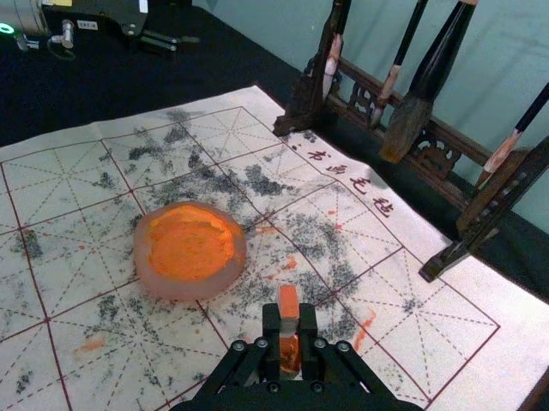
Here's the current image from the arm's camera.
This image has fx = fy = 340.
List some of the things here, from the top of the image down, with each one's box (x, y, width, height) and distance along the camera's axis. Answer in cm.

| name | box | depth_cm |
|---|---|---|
| calligraphy brush | [379, 0, 99, 163] | 29.6 |
| calligraphy brush | [370, 0, 58, 128] | 33.3 |
| dark wooden brush rack | [274, 0, 275, 282] | 31.8 |
| calligraphy brush | [323, 0, 29, 101] | 37.3 |
| calligraphy brush | [475, 82, 74, 106] | 25.5 |
| white calligraphy mat | [0, 87, 549, 324] | 24.0 |
| round dish with orange paint | [134, 201, 112, 100] | 28.5 |

